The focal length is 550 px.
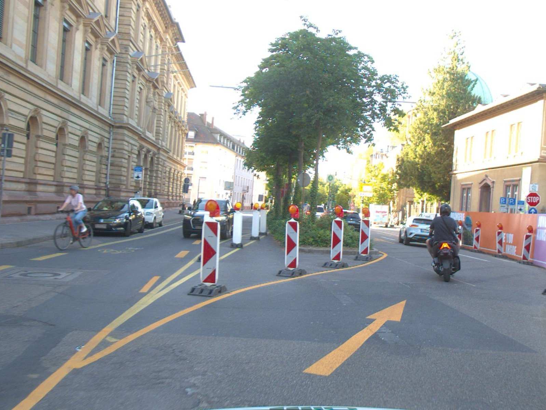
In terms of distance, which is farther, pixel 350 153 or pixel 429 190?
pixel 429 190

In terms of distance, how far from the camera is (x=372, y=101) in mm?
19562

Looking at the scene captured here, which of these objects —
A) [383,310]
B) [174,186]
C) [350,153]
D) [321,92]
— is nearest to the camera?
[383,310]

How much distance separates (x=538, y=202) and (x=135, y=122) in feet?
89.0

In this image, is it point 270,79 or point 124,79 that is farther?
point 124,79

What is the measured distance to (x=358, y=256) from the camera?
16.5m

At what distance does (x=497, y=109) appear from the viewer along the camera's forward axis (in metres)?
44.5

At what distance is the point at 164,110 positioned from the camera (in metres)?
50.6

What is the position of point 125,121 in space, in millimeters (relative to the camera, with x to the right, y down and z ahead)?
(-9603, -5173, 35961)

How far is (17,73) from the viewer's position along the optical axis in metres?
21.0

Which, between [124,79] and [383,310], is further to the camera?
[124,79]

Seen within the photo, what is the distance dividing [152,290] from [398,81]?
43.8ft

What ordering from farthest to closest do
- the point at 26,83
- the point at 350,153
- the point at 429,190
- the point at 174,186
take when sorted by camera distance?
the point at 174,186
the point at 429,190
the point at 350,153
the point at 26,83

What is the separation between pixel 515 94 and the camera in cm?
3904

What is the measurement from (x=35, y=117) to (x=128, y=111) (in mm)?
13556

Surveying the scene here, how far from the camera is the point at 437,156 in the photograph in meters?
55.1

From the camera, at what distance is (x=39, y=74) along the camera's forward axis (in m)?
23.4

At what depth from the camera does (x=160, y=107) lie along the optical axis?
162ft

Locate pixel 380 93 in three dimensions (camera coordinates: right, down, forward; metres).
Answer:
(3.88, -3.83, 19.82)

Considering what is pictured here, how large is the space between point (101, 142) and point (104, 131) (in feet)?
3.55

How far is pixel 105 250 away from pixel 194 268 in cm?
463

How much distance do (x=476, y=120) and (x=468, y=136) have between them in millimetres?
2402

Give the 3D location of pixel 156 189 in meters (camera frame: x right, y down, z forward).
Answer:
(-10.42, -1.33, 49.44)
